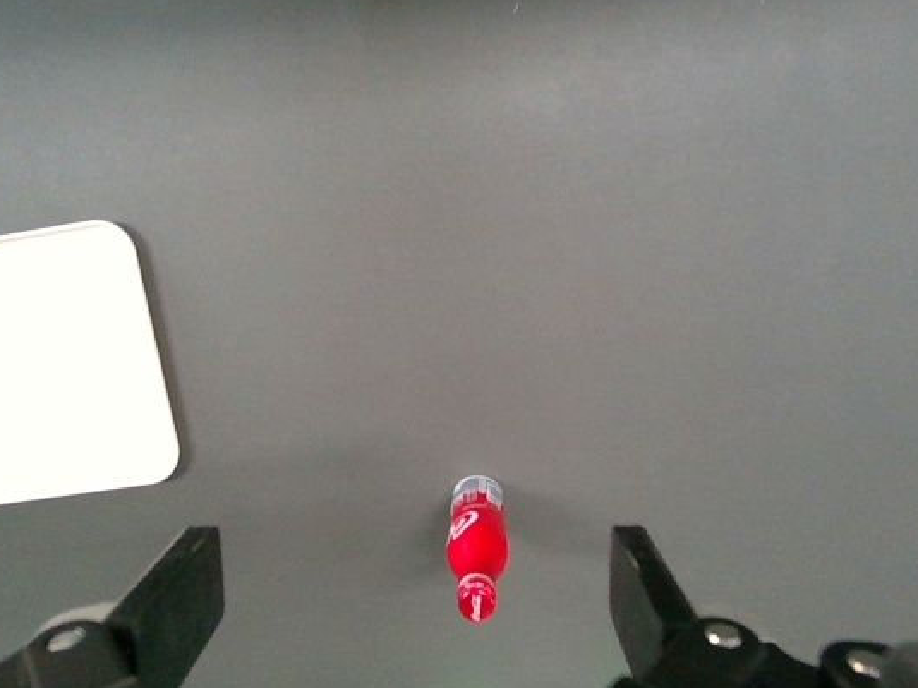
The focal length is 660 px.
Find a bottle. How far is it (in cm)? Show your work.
Pixel: (474, 537)
Edge pixels: (446, 549), (507, 549)
Apparent span = 507 - 446 = 61 px
Real span ~ 5.3 cm
Depth = focal length * real span / apparent span = 660 * 5.3 / 61 = 57.3 cm
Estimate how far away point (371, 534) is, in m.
0.68
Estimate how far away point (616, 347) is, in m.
0.64
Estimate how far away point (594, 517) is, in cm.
66.7
